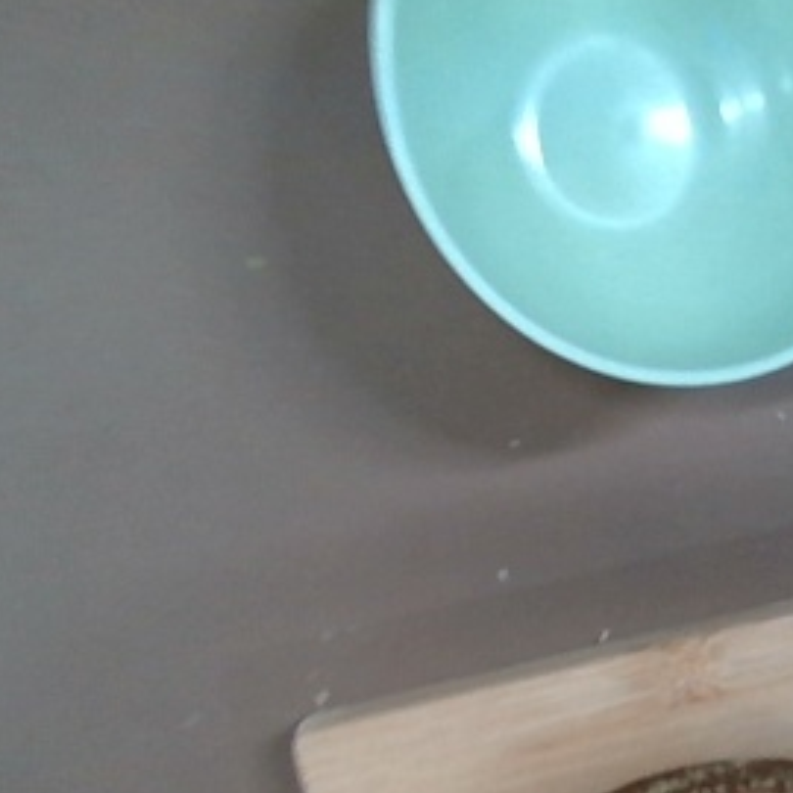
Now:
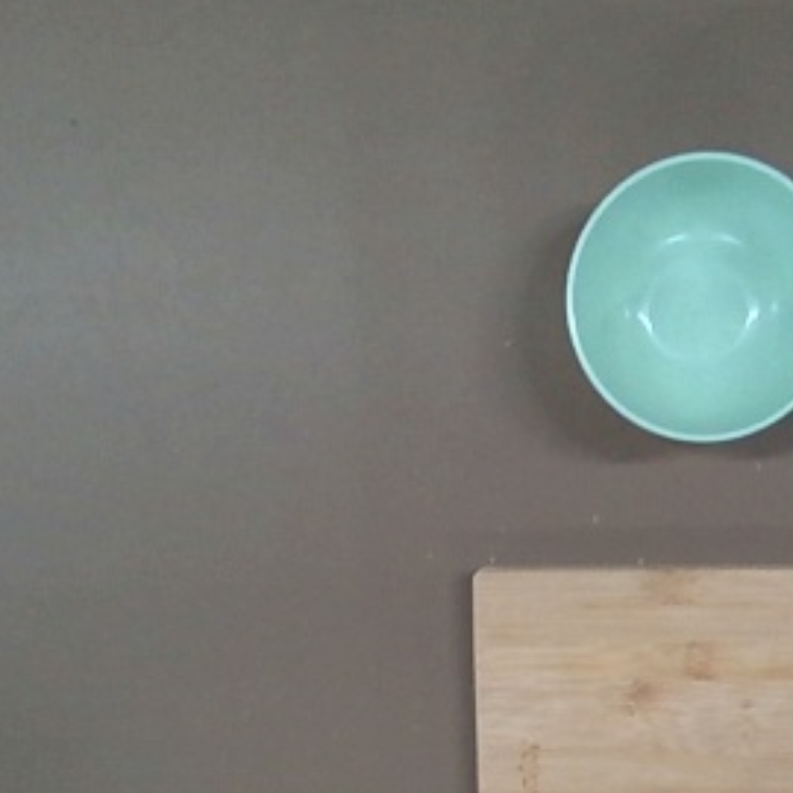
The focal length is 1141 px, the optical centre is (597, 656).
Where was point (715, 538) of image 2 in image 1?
[729, 563]
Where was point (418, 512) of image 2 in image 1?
[148, 640]
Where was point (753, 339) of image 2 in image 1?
[749, 166]
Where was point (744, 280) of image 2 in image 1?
[712, 48]
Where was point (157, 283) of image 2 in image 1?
out of view
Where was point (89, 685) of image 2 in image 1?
out of view
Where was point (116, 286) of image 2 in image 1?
out of view
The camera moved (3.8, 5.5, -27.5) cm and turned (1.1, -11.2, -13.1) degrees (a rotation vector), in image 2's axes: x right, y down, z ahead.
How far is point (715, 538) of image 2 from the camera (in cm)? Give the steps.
Match in image 1: (729, 563)
Lens distortion: small
With the camera's turn undone = (729, 563) rotated by (-1.1, 11.2, 13.1) degrees = (977, 641)
Shift in x = 977 - 715 = 262 px
Pixels from centre = 977 - 597 = 380 px
Depth = (focal length · move right - pixels from centre · move ahead) / shift = (1141 · 3.8 - 380 · (-27.5)) / 262 = (4335.8 - (-10450)) / 262 = 14785.8 / 262 = 56.4 cm
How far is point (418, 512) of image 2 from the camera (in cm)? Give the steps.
Match in image 1: (148, 640)
Lens distortion: small
With the camera's turn undone = (148, 640) rotated by (-1.1, 11.2, 13.1) degrees = (400, 591)
Shift in y = 591 - 512 = 79 px
Pixels from centre = 591 - 656 = -65 px
Depth = (focal length · move down - pixels from centre · move ahead) / shift = (1141 · 5.5 - (-65) · (-27.5)) / 79 = (6275.5 - 1787.5) / 79 = 4488 / 79 = 56.8 cm
